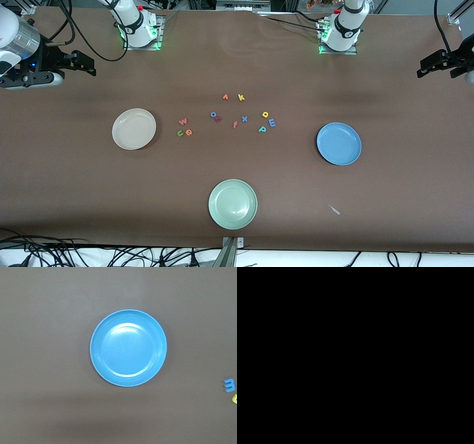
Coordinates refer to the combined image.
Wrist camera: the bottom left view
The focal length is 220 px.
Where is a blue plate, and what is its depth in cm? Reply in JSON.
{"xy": [128, 348], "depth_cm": 58.3}
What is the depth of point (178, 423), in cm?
63.5
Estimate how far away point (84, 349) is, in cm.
58.9
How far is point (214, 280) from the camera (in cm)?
55.7
